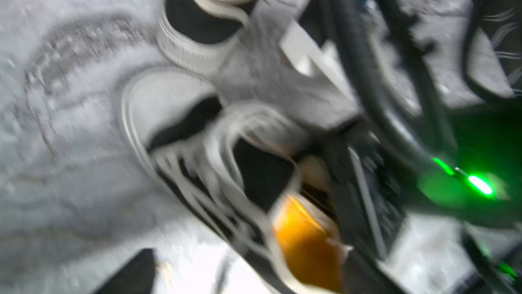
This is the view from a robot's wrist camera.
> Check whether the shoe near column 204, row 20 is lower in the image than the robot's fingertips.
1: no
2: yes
1
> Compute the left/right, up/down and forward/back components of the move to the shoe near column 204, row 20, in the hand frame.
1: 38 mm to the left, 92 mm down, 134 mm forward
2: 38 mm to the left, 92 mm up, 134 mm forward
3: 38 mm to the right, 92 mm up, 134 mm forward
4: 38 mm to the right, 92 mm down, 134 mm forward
2
